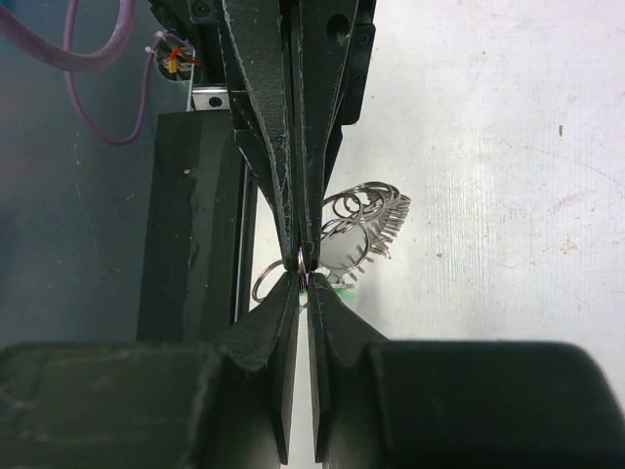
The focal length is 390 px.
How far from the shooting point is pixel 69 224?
1.854 ft

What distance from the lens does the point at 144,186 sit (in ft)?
1.765

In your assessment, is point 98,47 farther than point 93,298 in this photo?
Yes

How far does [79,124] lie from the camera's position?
58.7 cm

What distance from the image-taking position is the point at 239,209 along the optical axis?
49.6 cm

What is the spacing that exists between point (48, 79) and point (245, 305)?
19.79 inches

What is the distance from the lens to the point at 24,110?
2.038 feet

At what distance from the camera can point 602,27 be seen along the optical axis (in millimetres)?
411

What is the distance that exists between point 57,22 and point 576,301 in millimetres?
839

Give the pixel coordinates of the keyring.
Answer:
(363, 223)

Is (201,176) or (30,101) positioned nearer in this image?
(201,176)

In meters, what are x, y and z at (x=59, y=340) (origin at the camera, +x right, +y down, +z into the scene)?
(-0.359, 0.153, 0.543)

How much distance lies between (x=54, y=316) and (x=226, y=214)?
0.304m

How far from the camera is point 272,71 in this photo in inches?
4.86

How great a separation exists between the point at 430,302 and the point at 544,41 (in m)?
0.318

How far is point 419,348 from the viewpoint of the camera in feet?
0.109

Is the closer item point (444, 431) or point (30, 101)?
point (444, 431)

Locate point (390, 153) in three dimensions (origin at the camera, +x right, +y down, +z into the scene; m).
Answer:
(0.094, -0.093, 0.453)
